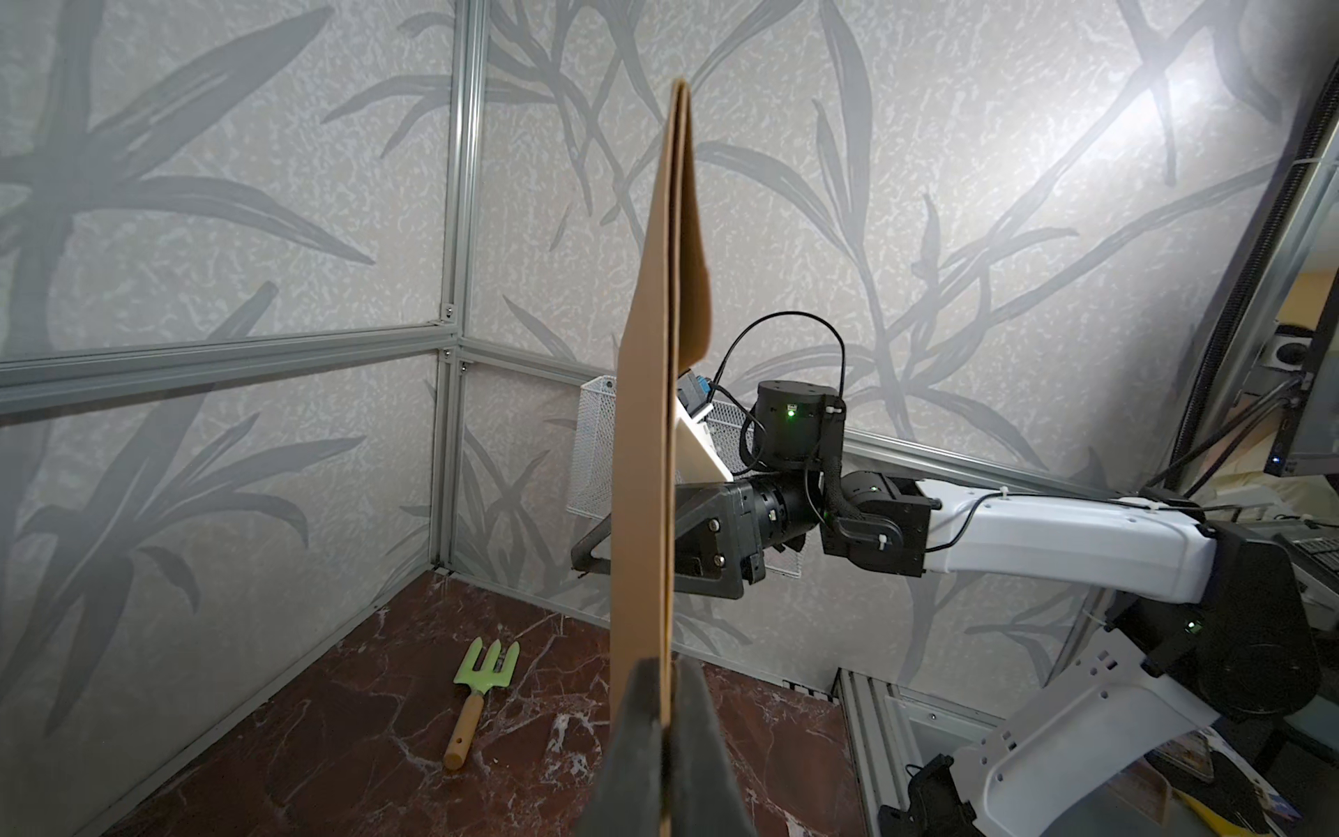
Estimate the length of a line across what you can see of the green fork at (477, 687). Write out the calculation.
True size ≈ 16.5 cm
Opposite edges: (443, 757), (500, 643)
Size in the image = √((500 − 443)² + (757 − 643)²) = 127 px
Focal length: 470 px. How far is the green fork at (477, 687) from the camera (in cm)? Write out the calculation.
Distance = focal length × true size / size in the image = 470 × 16.5 / 127 = 61.1 cm
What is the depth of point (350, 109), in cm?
54.2
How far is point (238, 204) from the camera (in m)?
0.453
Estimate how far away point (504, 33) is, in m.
0.678
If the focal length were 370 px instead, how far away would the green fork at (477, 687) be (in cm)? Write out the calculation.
Distance = focal length × true size / size in the image = 370 × 16.5 / 127 = 48.1 cm
